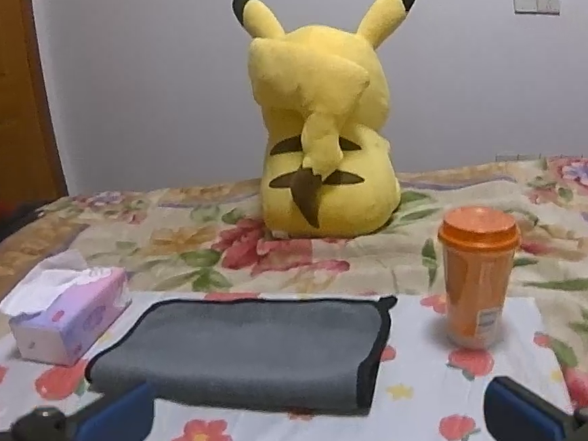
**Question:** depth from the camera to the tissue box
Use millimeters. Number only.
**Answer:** 510

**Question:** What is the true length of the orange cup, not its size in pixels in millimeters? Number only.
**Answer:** 144

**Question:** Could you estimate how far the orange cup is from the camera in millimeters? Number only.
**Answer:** 450

